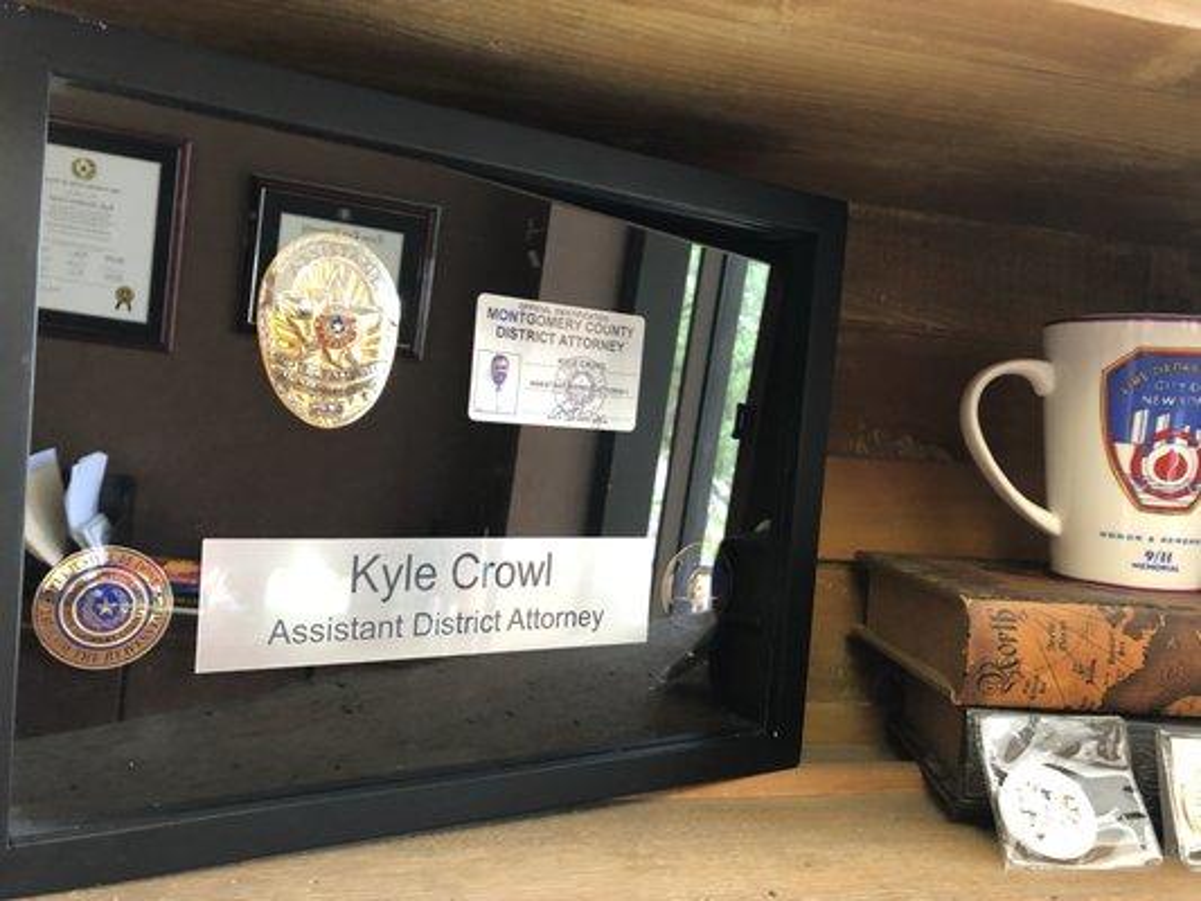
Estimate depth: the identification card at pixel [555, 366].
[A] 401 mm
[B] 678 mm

B

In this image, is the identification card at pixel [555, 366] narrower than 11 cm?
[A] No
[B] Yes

B

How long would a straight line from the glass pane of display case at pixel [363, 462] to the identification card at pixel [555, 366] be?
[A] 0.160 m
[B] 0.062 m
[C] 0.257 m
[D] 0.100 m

D

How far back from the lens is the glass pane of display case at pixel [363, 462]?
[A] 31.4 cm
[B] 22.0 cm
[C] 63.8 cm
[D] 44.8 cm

C

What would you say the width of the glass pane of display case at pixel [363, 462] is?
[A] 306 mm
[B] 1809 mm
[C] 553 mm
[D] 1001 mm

A

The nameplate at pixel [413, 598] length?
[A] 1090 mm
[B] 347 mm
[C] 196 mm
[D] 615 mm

C

